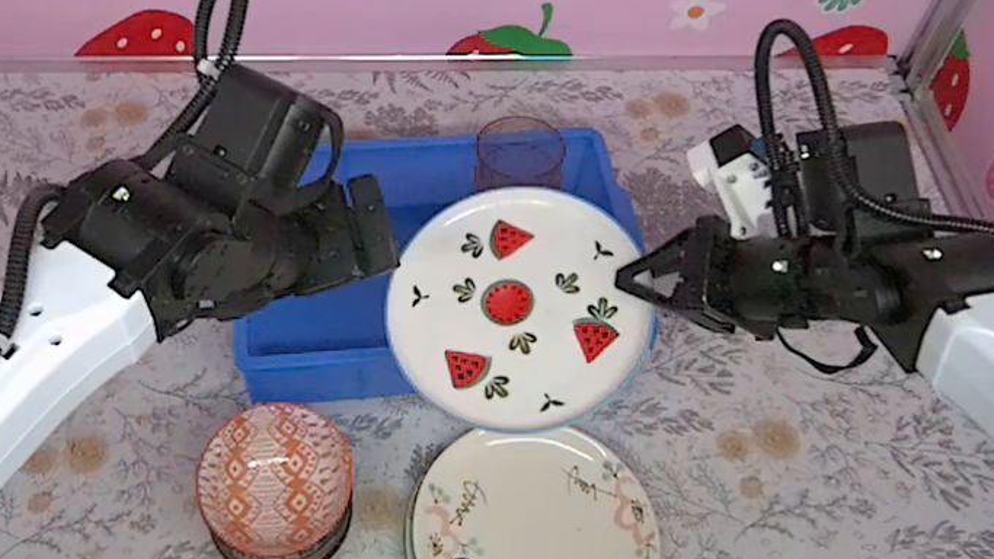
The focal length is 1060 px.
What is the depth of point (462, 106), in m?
1.206
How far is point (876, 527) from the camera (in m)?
0.898
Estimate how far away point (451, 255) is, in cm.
86.4
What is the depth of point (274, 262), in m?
0.634
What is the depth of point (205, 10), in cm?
67.1
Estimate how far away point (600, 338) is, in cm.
79.9
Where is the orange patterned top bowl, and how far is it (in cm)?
(275, 479), 84.7 cm
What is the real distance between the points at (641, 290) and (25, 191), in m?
0.661
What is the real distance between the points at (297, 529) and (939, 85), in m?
0.938
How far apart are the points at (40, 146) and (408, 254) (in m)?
0.502
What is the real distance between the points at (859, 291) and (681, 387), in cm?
39.0
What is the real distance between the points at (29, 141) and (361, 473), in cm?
52.7
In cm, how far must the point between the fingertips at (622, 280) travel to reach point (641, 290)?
2.9
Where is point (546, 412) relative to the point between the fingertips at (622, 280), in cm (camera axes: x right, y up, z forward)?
-6.6, -9.2, -4.4
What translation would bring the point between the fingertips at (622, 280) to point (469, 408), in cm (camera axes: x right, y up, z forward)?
-12.2, -9.1, -3.6
